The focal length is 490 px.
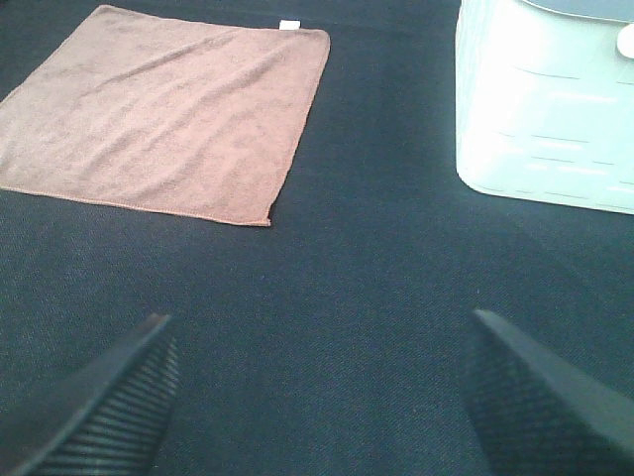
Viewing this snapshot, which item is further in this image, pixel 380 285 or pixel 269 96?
pixel 269 96

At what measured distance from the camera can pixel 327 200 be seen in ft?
1.56

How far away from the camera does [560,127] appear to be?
0.39 metres

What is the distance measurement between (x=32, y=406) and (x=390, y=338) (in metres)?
0.33

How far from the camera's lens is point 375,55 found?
2.085 feet

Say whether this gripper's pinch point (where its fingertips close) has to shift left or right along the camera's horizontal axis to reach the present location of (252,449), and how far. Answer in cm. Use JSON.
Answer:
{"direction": "left", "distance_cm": 4.3}

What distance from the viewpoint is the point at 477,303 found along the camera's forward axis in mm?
406

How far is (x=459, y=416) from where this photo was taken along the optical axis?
1.140 ft

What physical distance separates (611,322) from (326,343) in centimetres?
22.6

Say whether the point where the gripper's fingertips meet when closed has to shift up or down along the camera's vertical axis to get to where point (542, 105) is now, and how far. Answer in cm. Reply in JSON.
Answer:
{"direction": "up", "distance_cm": 11.8}

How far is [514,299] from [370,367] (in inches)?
5.31

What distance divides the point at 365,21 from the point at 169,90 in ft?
0.95

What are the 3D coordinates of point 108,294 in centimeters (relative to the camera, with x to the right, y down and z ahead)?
(-17.0, 5.9, 40.6)

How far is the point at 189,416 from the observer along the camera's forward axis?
34.5cm

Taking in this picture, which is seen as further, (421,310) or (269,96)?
(269,96)

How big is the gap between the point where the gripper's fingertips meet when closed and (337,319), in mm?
278

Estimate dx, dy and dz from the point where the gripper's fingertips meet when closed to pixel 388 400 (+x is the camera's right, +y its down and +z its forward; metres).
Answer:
(0.051, 0.096, 0.234)

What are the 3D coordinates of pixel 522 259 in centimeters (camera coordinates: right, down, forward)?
(17.9, 3.3, 43.4)

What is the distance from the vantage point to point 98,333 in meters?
0.38

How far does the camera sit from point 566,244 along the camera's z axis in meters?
0.45

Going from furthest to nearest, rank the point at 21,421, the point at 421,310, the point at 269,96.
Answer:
1. the point at 269,96
2. the point at 421,310
3. the point at 21,421

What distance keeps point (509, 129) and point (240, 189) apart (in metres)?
0.25

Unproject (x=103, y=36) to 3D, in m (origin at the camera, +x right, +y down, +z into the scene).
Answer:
(-0.278, -0.240, 0.651)

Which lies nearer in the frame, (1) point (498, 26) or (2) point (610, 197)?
(1) point (498, 26)

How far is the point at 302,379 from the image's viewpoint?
0.36 metres

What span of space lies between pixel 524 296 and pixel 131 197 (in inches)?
14.33

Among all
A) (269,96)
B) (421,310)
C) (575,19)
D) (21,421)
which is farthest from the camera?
(269,96)
